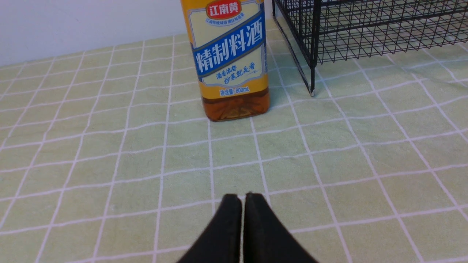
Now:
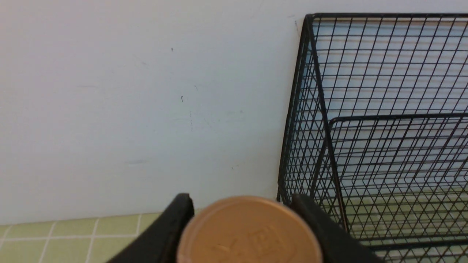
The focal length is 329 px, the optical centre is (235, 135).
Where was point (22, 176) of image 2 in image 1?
out of view
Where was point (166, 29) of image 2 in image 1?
out of view
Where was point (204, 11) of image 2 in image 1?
out of view
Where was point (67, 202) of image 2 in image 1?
[122, 21]
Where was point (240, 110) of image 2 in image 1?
out of view
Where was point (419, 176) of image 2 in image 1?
out of view
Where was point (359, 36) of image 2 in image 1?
out of view
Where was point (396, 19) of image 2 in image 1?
out of view
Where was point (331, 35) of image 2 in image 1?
out of view
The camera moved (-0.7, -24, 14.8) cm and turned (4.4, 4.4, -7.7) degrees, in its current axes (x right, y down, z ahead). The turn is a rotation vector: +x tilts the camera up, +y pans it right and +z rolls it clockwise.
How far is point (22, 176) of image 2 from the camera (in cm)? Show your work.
Same point in image 1: out of view, so can't triangulate
Depth ≈ 34.0 cm
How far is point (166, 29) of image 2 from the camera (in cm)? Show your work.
Same point in image 1: out of view, so can't triangulate
Depth ≈ 26.5 cm
